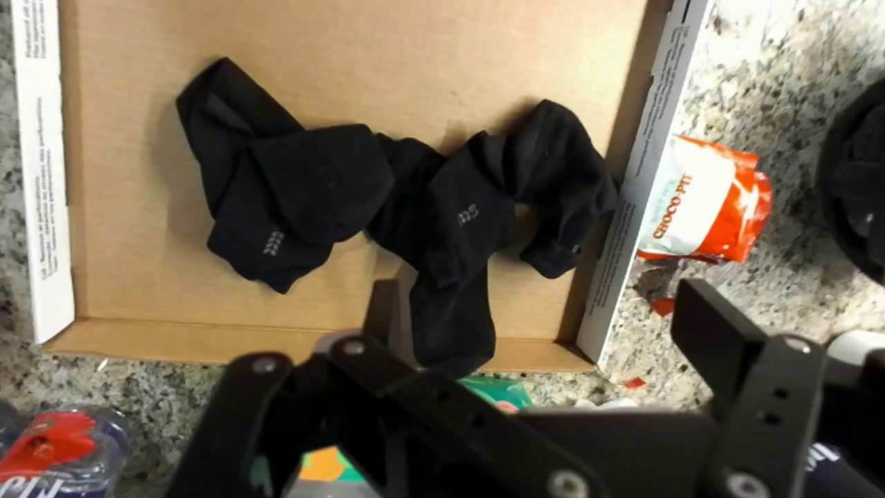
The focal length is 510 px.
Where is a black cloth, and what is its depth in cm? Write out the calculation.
Pixel: (302, 185)
Opposite edges: (206, 200), (579, 249)
Size in the image = sqrt((579 - 206)**2 + (249 - 200)**2) = 376 px
True size ~ 26.4 cm
Distance = focal length * true size / size in the image = 510 * 26.4 / 376 = 35.8 cm
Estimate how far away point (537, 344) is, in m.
0.444
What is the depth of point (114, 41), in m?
0.306
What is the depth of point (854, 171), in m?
0.380
